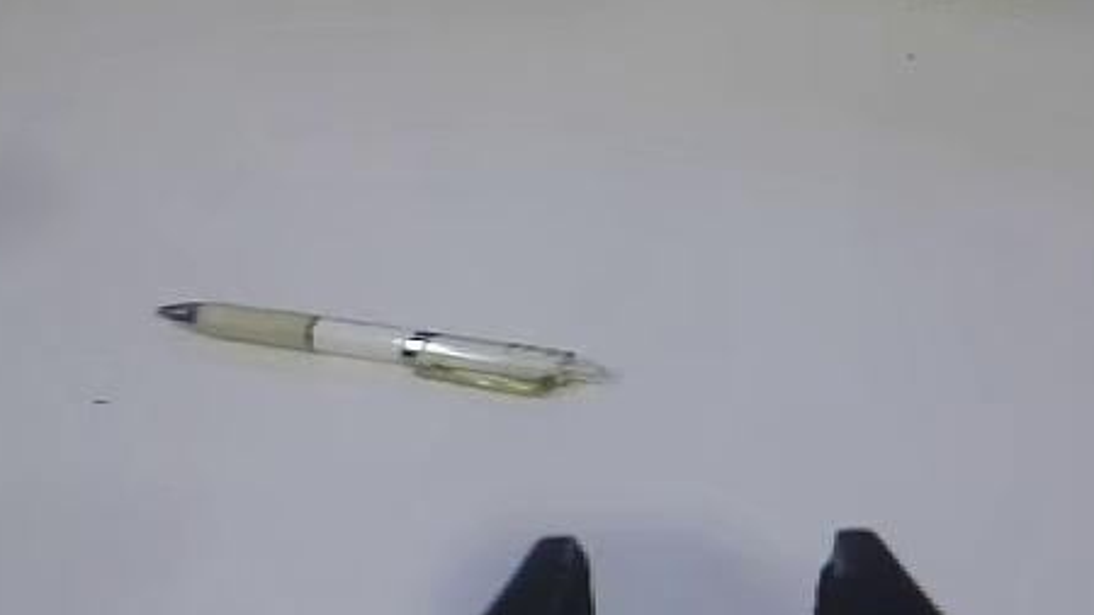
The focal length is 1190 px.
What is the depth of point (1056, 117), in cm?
42.0
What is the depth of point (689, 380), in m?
0.37
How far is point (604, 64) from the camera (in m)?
0.45
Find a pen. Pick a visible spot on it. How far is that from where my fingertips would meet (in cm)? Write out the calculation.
Where the fingertips would meet: pixel (695, 567), depth: about 12.1 cm
Pen: pixel (380, 343), depth: about 38.0 cm
Forward = object depth - fingertip depth = 38.0 - 12.1 = 25.9 cm
Right of the fingertips: about -10.3 cm
Down from the fingertips: about -1.7 cm
Total distance = sqrt(forward^2 + right^2 + down^2) = sqrt(25.9^2 + (-10.3)^2 + (-1.7)^2) = 27.9 cm
